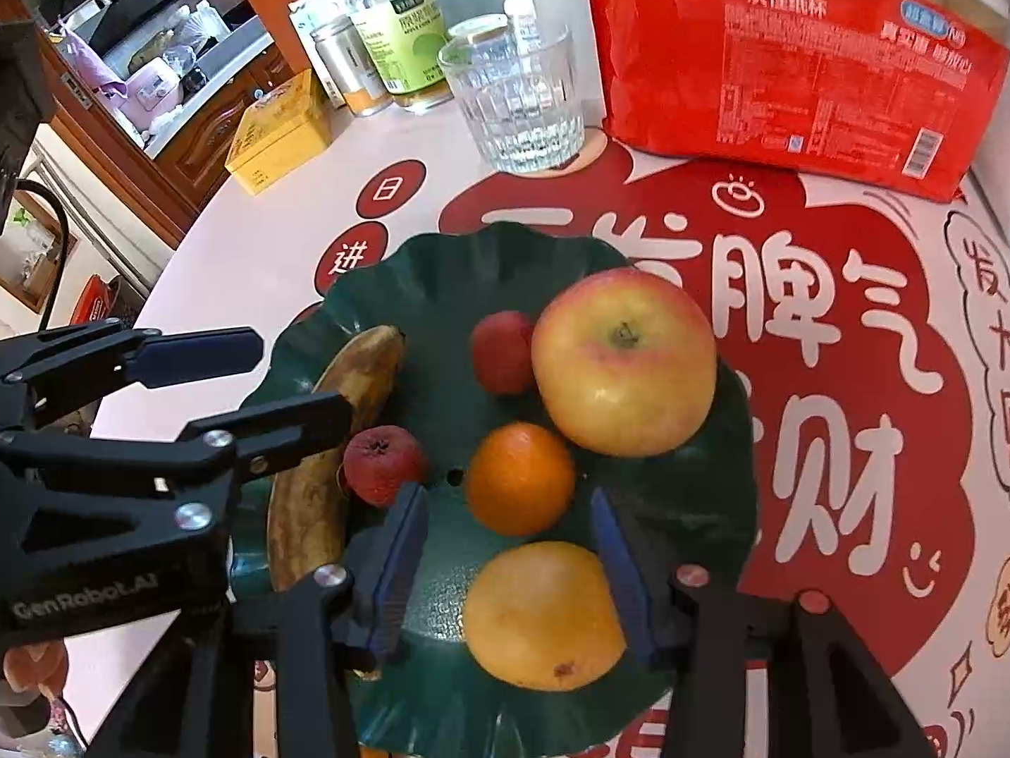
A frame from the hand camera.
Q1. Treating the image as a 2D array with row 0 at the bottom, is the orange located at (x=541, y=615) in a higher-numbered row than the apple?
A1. no

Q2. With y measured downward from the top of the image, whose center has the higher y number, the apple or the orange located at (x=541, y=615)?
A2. the orange

